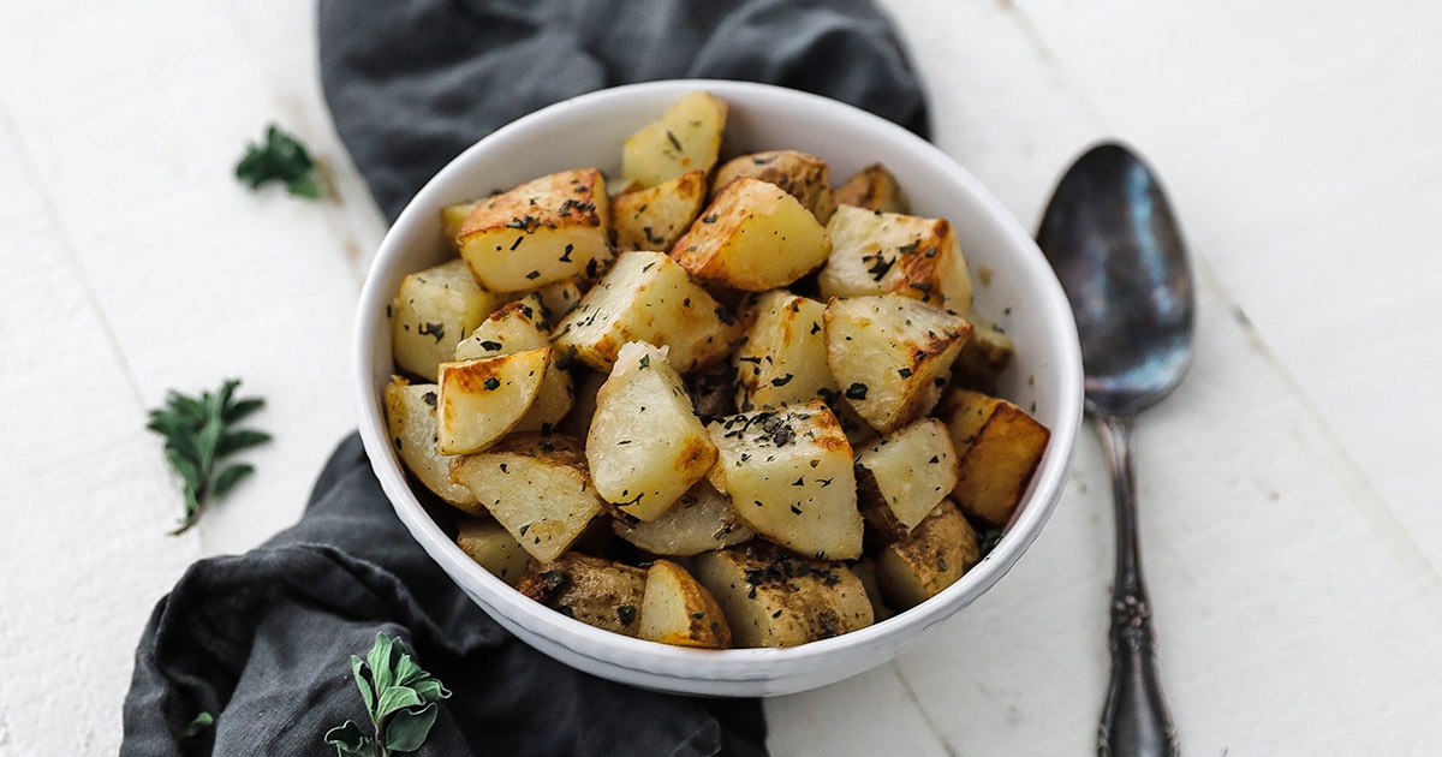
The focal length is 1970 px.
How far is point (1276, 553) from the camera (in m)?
0.495
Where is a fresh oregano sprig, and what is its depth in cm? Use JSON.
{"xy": [207, 442], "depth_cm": 49.4}
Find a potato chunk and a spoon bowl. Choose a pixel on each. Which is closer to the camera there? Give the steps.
Potato chunk: pixel (649, 316), depth ≈ 41.6 cm
Spoon bowl: pixel (1120, 279), depth ≈ 52.2 cm
Depths: 41.6 < 52.2
Closer to the camera: potato chunk
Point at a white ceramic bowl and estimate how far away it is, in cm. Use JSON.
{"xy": [748, 127], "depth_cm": 48.3}
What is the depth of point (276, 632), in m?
0.458
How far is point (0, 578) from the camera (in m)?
0.478
